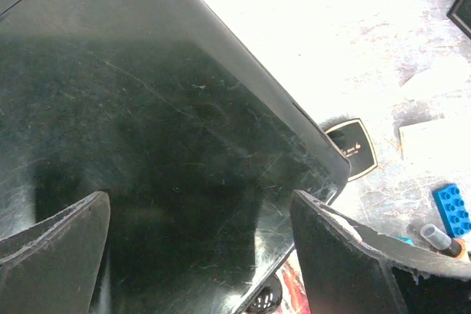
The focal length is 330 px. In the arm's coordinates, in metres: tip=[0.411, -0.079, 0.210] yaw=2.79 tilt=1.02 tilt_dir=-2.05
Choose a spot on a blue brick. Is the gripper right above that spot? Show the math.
Blue brick: pixel (450, 204)
Going straight down, the gripper lands at: (192, 199)
Gap right in the picture: about 0.362 m
Gap up in the picture: about -0.009 m
Picture right, in the arm's axes = (cos(yaw), sin(yaw)) = (cos(2.79), sin(2.79)) = (-0.939, 0.344)
Picture up, in the arm's axes = (-sin(yaw), cos(yaw)) = (-0.344, -0.939)
Move = gap right * picture right + gap up * picture up = 0.362 * (-0.939, 0.344) + (-0.009) * (-0.344, -0.939) = (-0.337, 0.133) m
New position = tip + move = (0.411, -0.079) + (-0.337, 0.133) = (0.074, 0.054) m
Length of the move = sqrt((-0.337)^2 + 0.133^2) = 0.362 m
Lined up (within 0.02 m)? 0.362 >= 0.02, so no
